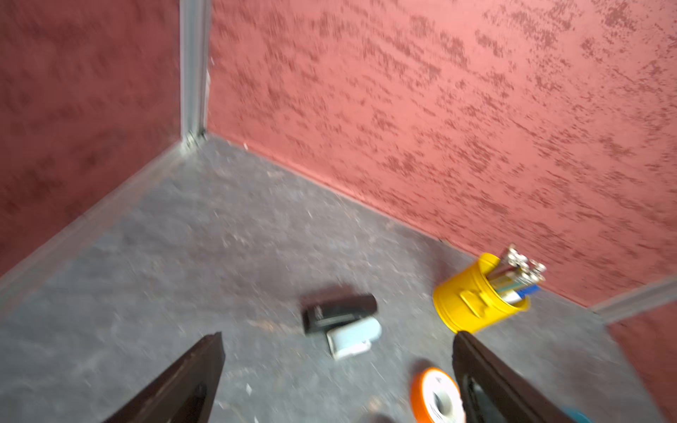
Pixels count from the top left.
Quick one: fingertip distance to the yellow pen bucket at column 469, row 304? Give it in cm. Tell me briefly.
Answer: approx 37.3 centimeters
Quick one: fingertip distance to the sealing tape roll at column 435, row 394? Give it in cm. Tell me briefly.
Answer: approx 33.3 centimeters
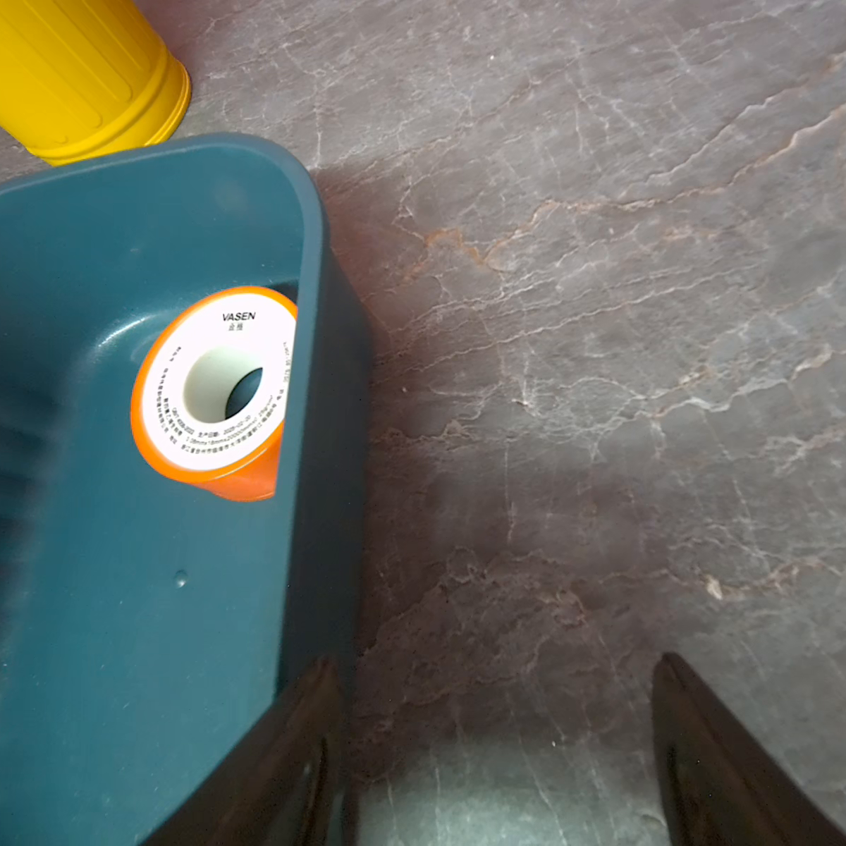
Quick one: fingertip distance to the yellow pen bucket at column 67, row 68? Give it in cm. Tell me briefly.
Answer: approx 30.7 centimeters
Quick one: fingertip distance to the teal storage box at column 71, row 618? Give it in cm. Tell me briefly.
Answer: approx 17.2 centimeters
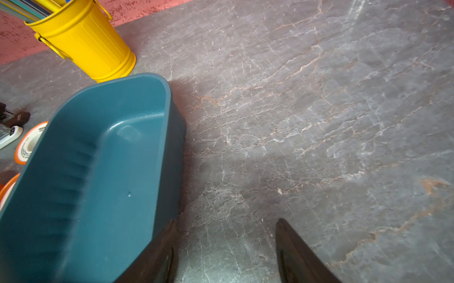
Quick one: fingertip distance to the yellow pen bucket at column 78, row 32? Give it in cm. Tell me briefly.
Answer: approx 32.6 centimeters
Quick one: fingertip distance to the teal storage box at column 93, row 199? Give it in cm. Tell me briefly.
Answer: approx 20.5 centimeters
